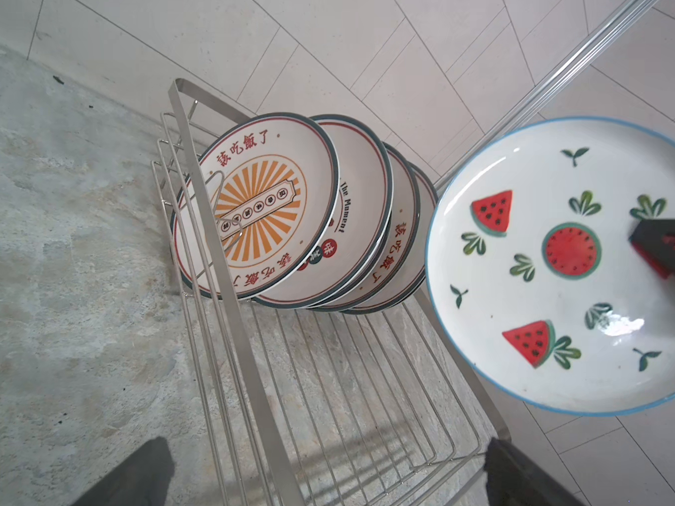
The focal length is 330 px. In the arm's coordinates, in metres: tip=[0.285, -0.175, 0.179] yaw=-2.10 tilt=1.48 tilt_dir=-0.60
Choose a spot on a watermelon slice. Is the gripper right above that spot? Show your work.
Watermelon slice: at (493, 207)
Going straight down, the gripper lands: below the picture
Gap right in the picture ≈ 0.121 m
Gap up in the picture ≈ 0.202 m
Picture right, in the arm's axes = (cos(yaw), sin(yaw)) = (cos(-2.10), sin(-2.10)) = (-0.505, -0.863)
Picture up, in the arm's axes = (-sin(yaw), cos(yaw)) = (0.863, -0.505)
Move = gap right × picture right + gap up × picture up = 0.121 × (-0.505, -0.863) + 0.202 × (0.863, -0.505) = (0.113, -0.206) m
Target = tip + move = (0.285, -0.175) + (0.113, -0.206) = (0.398, -0.381) m
Distance to move = √(0.113² + (-0.206)²) = 0.235 m
Lined up (within 0.02 m)? 0.235 ≥ 0.02, so no
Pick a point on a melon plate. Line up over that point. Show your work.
Melon plate: at (536, 267)
Going straight down, the gripper lands: below the picture
Gap right in the picture ≈ 0.166 m
Gap up in the picture ≈ 0.169 m
Picture right, in the arm's axes = (cos(yaw), sin(yaw)) = (cos(-2.10), sin(-2.10)) = (-0.505, -0.863)
Picture up, in the arm's axes = (-sin(yaw), cos(yaw)) = (0.863, -0.505)
Move = gap right × picture right + gap up × picture up = 0.166 × (-0.505, -0.863) + 0.169 × (0.863, -0.505) = (0.062, -0.229) m
Target = tip + move = (0.285, -0.175) + (0.062, -0.229) = (0.347, -0.404) m
Distance to move = √(0.062² + (-0.229)²) = 0.237 m
Lined up before moving (within 0.02 m)? 0.237 ≥ 0.02, so no
